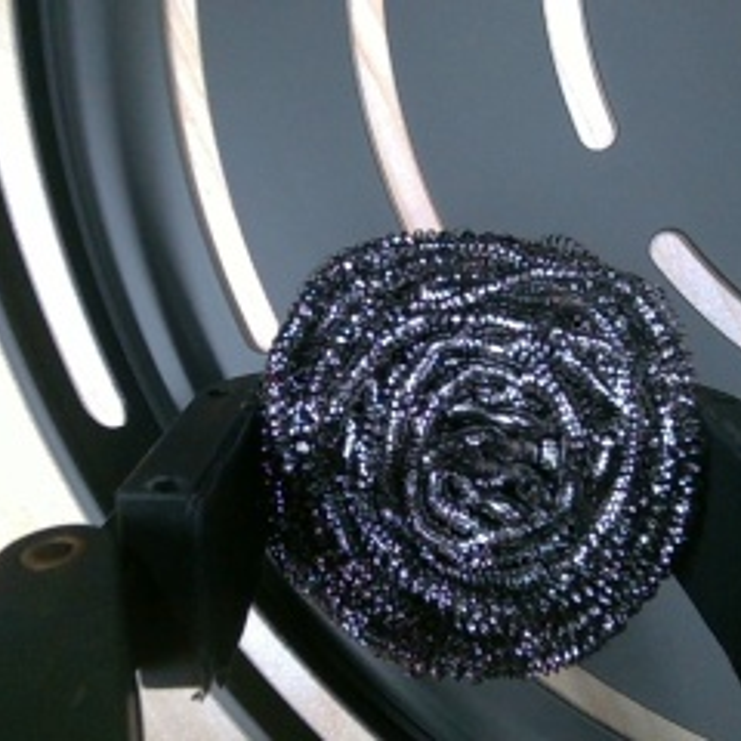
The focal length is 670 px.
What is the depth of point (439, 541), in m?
0.080
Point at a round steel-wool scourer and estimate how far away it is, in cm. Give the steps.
Location: (483, 430)
Edge pixels: (483, 236), (483, 677)
Size in pixels = 677 − 236 = 441 px
Physical size ≈ 5.4 cm
Depth = focal length × physical size / size in pixels = 670 × 5.4 / 441 = 8.2 cm
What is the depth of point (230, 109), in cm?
14.5
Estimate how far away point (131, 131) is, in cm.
14.6
